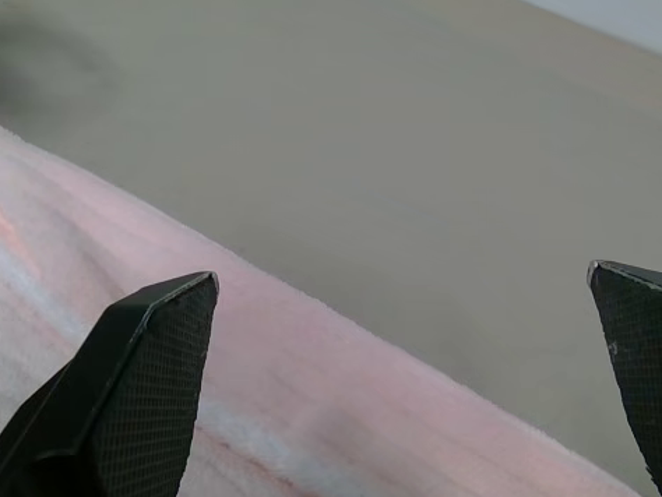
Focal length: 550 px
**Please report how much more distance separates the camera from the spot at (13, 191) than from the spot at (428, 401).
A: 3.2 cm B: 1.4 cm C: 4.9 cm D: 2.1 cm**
C

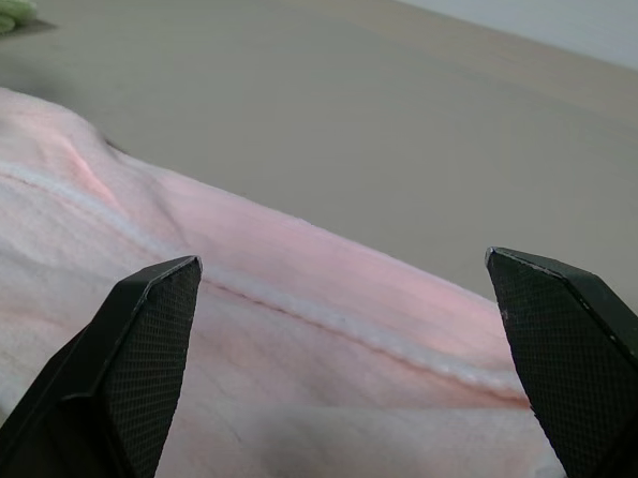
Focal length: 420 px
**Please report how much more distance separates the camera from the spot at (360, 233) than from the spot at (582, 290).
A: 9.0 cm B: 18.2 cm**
B

